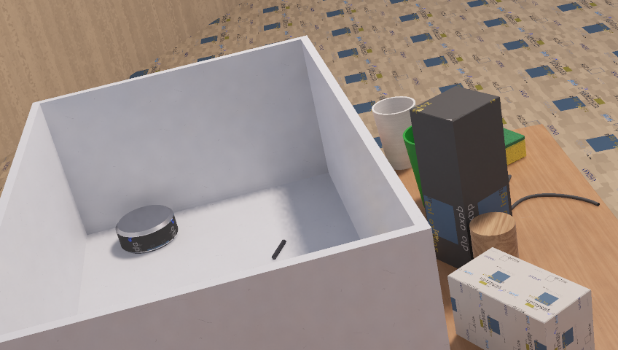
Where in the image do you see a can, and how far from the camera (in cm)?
(146, 229), 120.7 cm

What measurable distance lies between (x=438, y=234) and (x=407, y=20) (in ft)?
11.789

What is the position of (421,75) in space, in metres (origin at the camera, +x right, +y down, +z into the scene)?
(0.490, -0.433, 3.766)

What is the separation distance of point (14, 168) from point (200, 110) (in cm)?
32.0

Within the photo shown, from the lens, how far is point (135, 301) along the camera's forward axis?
2.293 feet

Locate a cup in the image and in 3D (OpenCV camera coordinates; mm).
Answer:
[393,128], at (124, -68, 1262)

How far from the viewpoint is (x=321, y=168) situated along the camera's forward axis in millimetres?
1327

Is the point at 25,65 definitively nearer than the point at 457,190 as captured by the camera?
No

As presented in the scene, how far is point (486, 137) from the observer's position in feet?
3.187

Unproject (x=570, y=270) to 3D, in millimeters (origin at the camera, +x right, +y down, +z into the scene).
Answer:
(300, 109, 994)

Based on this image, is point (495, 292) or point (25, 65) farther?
point (25, 65)

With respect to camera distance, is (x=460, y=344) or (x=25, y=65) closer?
(x=460, y=344)

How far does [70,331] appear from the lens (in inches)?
27.21

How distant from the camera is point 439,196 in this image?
3.309ft

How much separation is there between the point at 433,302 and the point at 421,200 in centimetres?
47.4

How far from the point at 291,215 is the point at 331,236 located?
9.6 centimetres

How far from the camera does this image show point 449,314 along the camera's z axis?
965 mm

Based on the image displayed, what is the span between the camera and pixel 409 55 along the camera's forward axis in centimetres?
401.9

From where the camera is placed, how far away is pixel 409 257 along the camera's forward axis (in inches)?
28.28
